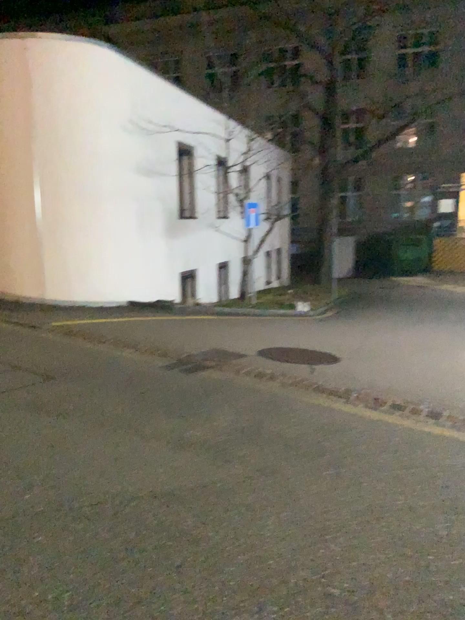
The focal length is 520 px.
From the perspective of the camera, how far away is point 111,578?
221cm

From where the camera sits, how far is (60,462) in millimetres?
3242

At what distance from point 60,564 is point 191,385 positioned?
2.64 m

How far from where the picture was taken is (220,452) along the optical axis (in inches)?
137

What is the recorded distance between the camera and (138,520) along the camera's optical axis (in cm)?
264

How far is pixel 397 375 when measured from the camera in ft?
16.3

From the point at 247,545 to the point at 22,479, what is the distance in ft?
4.66

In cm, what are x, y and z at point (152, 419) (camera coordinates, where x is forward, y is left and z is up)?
(401, 61, -90)

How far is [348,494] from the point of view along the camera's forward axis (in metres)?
2.97

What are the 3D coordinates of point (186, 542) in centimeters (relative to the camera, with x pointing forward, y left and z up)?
(247, 22, -115)

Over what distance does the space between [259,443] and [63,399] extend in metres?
1.76

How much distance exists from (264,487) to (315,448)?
2.27 feet

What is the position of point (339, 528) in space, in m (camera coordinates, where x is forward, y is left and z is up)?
(2.63, -0.55, -1.15)

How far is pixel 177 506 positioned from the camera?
110 inches

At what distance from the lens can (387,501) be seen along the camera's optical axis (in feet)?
9.51

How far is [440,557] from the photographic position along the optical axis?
96.3 inches

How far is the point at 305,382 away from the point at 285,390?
0.90 ft
